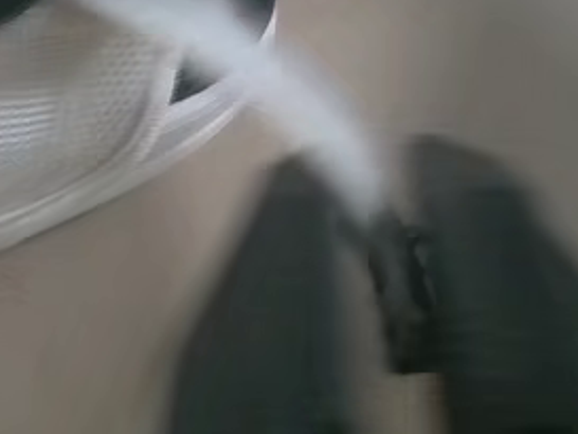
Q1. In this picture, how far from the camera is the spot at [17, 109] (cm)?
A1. around 9.9 centimetres

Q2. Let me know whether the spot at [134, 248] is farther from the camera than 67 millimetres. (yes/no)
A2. yes

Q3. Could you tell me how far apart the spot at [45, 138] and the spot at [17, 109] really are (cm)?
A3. around 0.9 centimetres

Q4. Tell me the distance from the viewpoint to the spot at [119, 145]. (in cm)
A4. around 12.3 centimetres

